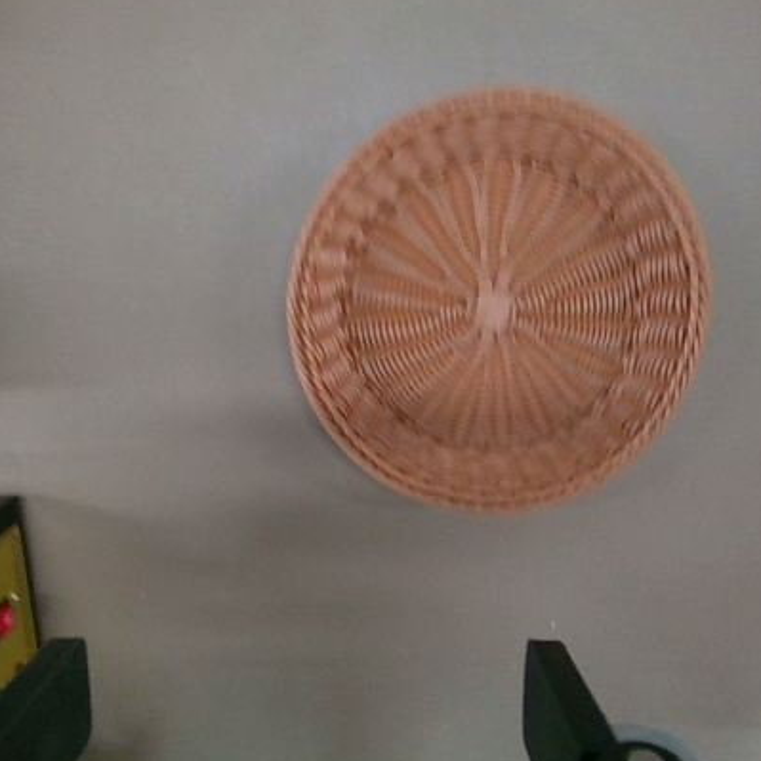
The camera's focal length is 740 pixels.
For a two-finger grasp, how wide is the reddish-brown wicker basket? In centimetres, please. 28.6 centimeters
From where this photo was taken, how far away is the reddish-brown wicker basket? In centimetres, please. 55.8 centimeters
